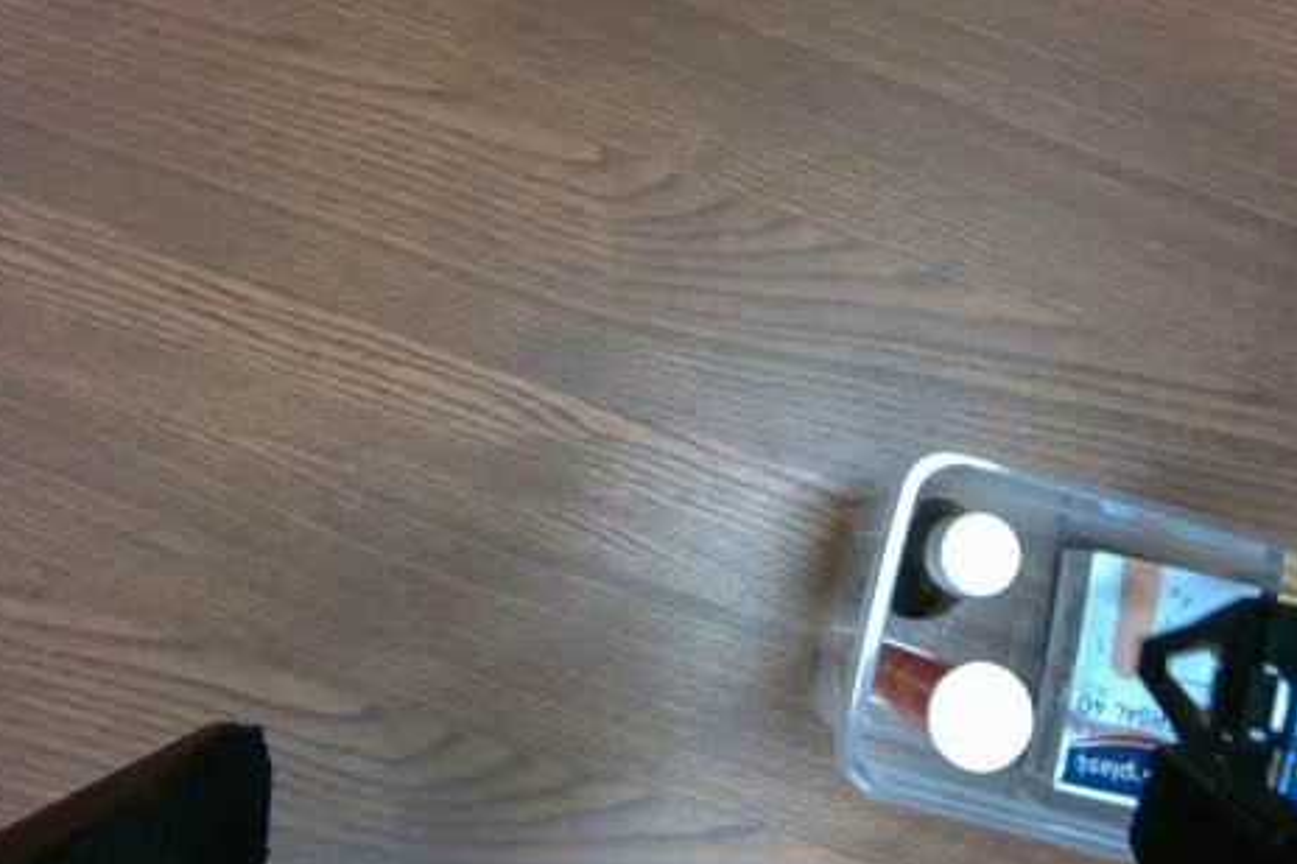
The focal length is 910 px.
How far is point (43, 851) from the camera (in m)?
0.065
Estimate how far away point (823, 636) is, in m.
0.428
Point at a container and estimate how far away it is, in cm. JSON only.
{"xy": [1010, 630], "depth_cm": 43.7}
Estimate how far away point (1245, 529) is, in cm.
45.8
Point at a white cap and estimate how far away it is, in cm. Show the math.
Position in the image: (979, 714)
Endpoints: (981, 664), (981, 773)
Span in pixels = 773 - 664 = 109 px
Actual span ~ 3.5 cm
Depth = focal length * actual span / span in pixels = 910 * 3.5 / 109 = 29.2 cm
